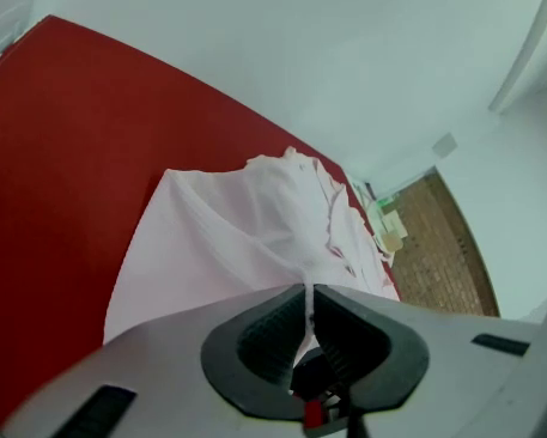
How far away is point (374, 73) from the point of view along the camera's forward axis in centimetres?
38.7

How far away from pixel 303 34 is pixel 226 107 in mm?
232

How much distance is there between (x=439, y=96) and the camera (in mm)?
518

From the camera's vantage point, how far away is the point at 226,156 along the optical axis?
302 millimetres

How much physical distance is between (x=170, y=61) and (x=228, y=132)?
186 millimetres

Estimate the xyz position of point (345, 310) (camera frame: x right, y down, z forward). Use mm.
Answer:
(32, 44, 77)

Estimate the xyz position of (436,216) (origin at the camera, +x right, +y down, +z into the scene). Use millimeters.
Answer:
(1532, 12, 1307)

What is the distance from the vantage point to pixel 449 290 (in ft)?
4.029

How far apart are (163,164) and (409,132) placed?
47.04 inches

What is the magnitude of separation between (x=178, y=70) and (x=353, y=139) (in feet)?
2.404

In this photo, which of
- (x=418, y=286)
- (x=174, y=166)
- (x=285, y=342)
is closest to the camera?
(x=285, y=342)

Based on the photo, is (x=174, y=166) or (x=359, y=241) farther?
(x=359, y=241)

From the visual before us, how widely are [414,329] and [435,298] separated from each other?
2128 millimetres

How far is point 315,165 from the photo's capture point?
57.8cm

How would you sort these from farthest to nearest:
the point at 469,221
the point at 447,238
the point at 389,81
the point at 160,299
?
1. the point at 447,238
2. the point at 469,221
3. the point at 389,81
4. the point at 160,299

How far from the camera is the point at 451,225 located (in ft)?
3.975

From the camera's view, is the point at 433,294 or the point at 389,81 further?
the point at 433,294

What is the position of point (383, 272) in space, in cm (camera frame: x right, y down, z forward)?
(41.2, 21.6, 60.6)

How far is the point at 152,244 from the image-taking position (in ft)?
0.564

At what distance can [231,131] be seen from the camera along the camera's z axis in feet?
1.112

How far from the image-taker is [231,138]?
1.084 feet

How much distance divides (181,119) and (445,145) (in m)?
1.786
